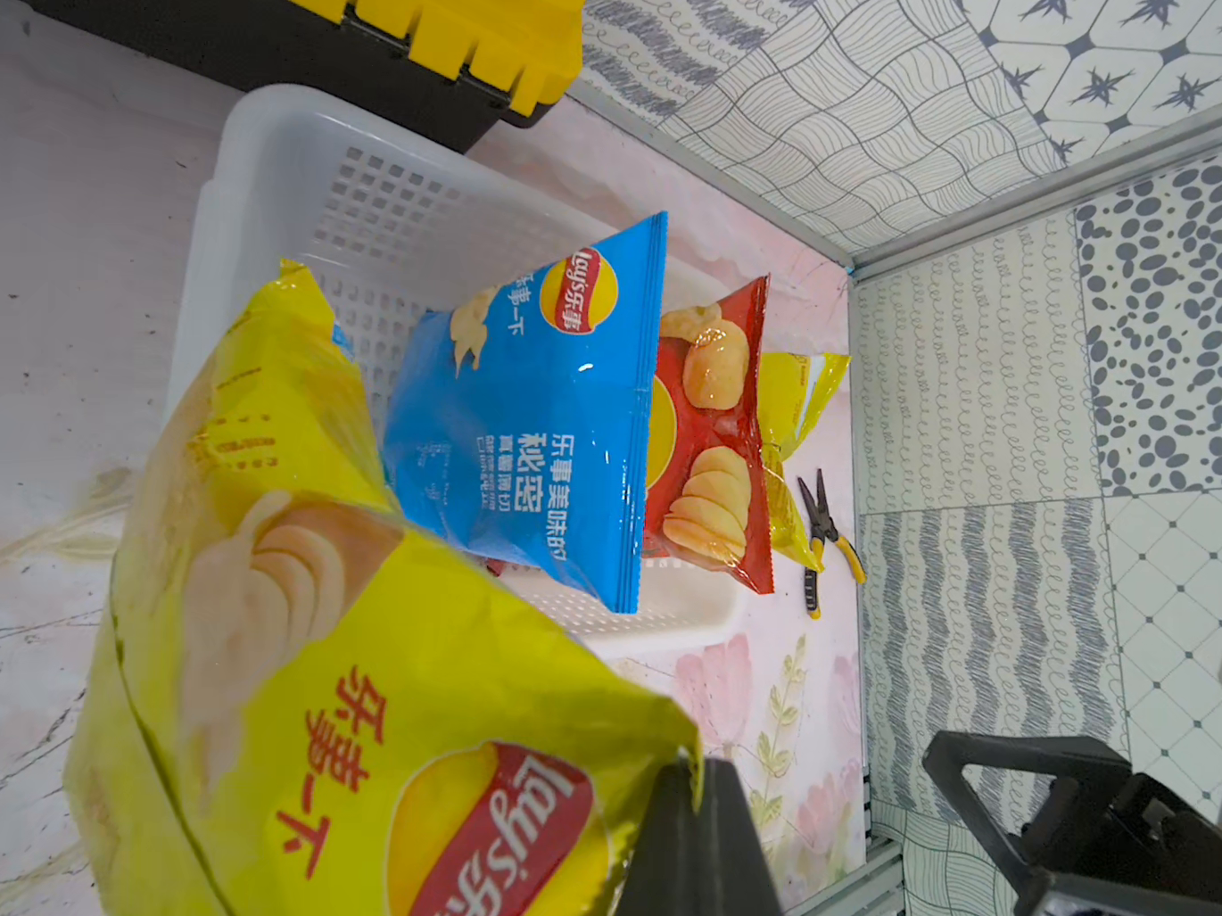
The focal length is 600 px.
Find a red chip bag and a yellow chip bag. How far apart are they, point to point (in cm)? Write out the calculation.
Red chip bag: at (707, 504), depth ~ 33.6 cm
Yellow chip bag: at (362, 768), depth ~ 10.9 cm
Offset across the image ~ 7.3 cm
Depth offset = 33.6 - 10.9 = 22.7 cm
Straight-line distance = sqrt(offset across the image**2 + depth offset**2) = sqrt(7.3**2 + 22.7**2) = 23.8 cm
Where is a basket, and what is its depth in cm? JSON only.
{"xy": [333, 192], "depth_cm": 32.0}
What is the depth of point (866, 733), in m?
0.774
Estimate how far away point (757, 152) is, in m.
0.623
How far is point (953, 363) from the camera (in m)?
0.768
